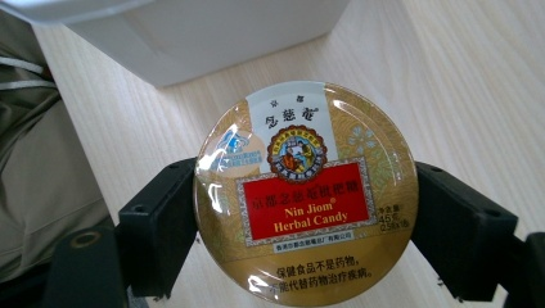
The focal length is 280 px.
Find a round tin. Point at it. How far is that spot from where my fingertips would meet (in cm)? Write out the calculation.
Where the fingertips would meet: pixel (294, 170), depth: about 11.2 cm
Round tin: pixel (307, 182), depth: about 8.1 cm
Forward = object depth - fingertip depth = 8.1 - 11.2 = -3.1 cm
Right of the fingertips: about 0.2 cm
Down from the fingertips: about 0.2 cm
Distance = sqrt(forward^2 + right^2 + down^2) = sqrt((-3.1)^2 + 0.2^2 + 0.2^2) = 3.1 cm
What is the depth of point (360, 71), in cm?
22.9
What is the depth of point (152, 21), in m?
0.124
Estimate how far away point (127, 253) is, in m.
0.066
